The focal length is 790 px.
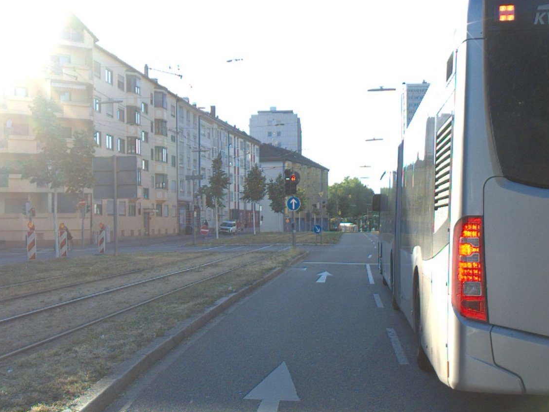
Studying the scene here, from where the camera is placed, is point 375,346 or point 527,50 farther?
point 375,346

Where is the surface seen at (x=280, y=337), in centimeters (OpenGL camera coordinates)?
(8, -170, -1071)

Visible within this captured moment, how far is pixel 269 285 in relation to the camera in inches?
777

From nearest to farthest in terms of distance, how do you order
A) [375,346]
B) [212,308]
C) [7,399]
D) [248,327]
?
[7,399] < [375,346] < [248,327] < [212,308]

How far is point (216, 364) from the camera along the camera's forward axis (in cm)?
870

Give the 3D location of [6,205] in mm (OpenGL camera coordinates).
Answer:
(-20533, 4, -60232)

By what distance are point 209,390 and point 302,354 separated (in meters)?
2.30

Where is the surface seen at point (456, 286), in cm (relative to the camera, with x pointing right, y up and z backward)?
(124, -52, -545)

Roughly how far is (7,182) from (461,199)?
56.9 m

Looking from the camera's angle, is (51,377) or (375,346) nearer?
(51,377)

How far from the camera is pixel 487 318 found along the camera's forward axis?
5267 millimetres

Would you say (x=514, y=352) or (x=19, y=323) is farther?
(x=19, y=323)

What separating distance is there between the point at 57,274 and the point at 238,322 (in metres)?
13.4

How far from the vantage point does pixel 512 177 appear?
214 inches

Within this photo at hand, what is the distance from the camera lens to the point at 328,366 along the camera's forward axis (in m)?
8.56

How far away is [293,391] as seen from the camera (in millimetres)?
7206

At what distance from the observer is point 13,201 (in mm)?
60673

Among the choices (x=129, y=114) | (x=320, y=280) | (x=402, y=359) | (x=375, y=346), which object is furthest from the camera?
(x=129, y=114)

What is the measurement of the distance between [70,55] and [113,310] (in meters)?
53.6

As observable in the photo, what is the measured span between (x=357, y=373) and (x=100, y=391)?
291 cm

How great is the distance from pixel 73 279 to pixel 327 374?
14.8 metres

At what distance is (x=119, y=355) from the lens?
815 centimetres

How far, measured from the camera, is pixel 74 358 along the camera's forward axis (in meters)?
8.21
